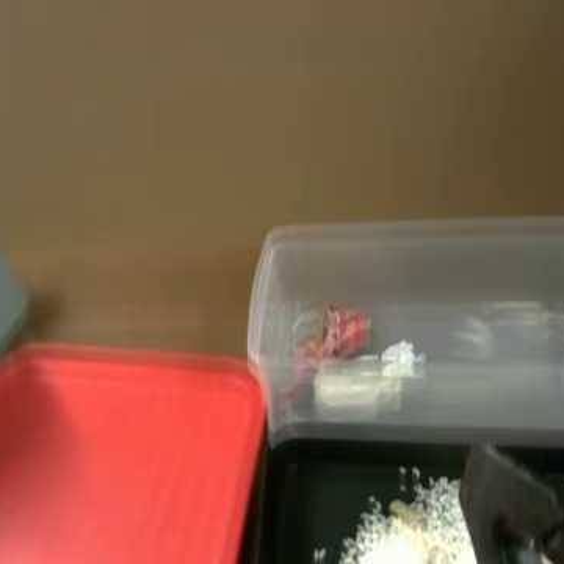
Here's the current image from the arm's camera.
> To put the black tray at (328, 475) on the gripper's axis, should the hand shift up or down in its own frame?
Down.
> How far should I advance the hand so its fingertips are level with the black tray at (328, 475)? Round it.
0.23m.
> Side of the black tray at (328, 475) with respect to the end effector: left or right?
Right.
